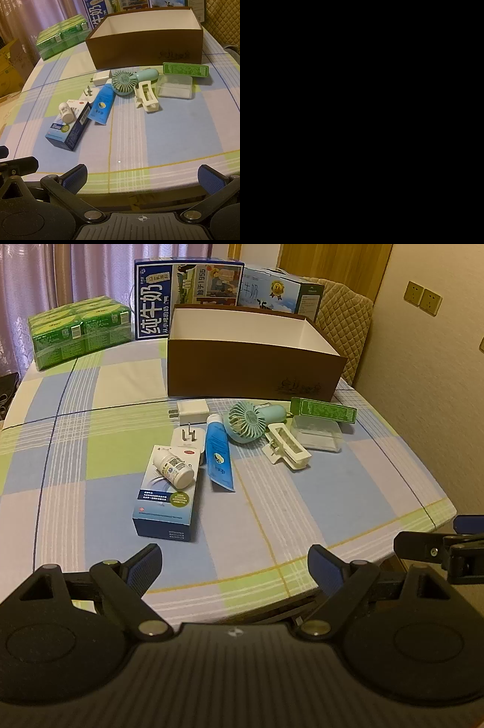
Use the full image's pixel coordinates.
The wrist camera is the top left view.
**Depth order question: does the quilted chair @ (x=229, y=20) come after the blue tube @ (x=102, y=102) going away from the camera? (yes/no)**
Yes

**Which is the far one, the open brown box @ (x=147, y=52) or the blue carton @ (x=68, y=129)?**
The open brown box

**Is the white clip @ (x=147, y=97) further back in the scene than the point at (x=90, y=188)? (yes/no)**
Yes

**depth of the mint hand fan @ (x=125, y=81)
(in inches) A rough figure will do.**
16in

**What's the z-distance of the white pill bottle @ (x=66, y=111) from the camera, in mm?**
359mm

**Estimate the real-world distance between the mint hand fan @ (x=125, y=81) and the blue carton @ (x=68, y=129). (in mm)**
178mm

